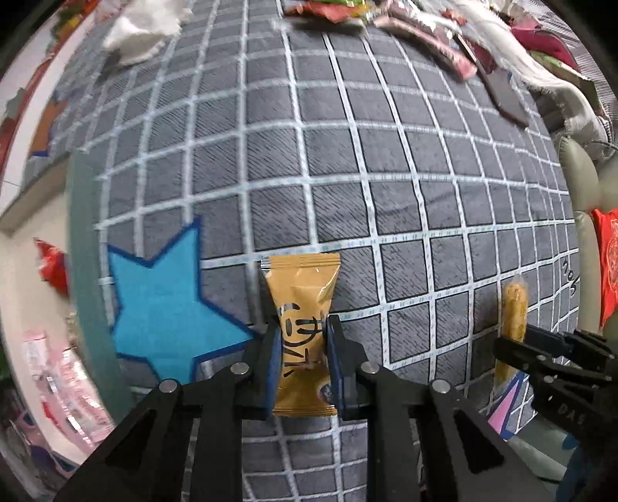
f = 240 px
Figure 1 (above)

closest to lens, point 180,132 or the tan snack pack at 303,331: The tan snack pack at 303,331.
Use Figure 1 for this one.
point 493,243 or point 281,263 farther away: Point 493,243.
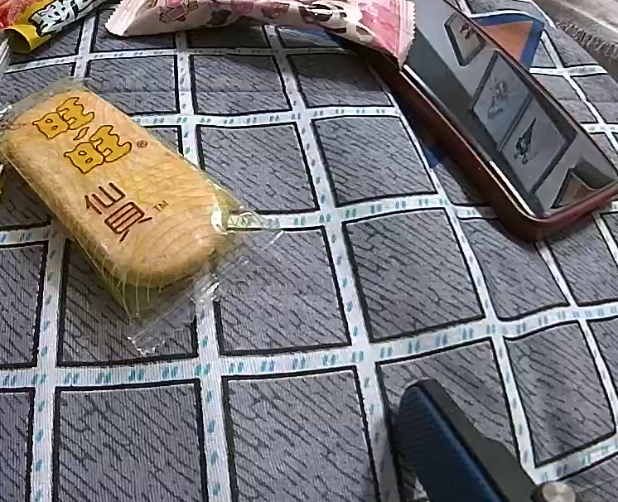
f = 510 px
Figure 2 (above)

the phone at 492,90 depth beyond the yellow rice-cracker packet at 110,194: 3 in.
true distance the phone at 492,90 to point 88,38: 7 in.
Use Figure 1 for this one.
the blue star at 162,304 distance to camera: 5 in.
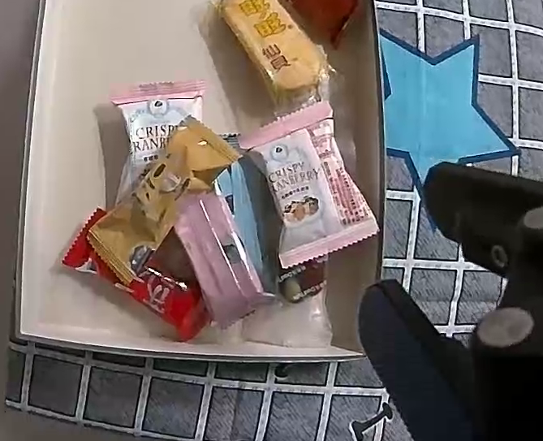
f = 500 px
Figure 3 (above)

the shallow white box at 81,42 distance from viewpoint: 11 in.
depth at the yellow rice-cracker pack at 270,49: 11 in.
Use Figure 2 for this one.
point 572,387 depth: 5 in.
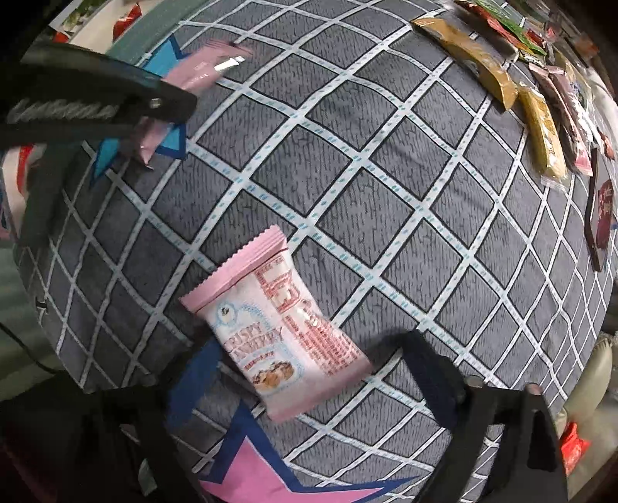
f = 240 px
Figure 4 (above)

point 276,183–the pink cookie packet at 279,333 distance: 3 in.
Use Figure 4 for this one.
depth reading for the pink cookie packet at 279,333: 4 in.
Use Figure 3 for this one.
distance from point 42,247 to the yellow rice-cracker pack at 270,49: 7 in.
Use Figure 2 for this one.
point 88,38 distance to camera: 7 in.
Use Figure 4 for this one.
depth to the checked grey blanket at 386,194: 4 in.
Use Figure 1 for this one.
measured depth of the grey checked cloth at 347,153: 6 in.
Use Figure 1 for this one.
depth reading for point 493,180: 6 in.
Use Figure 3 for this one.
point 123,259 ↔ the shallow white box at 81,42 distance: 6 in.
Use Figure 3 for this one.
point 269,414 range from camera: 12 in.
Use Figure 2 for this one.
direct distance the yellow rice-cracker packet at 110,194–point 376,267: 3 in.
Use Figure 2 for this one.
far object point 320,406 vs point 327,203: Point 327,203.
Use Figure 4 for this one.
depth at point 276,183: 4 in.
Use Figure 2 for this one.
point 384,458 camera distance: 4 in.
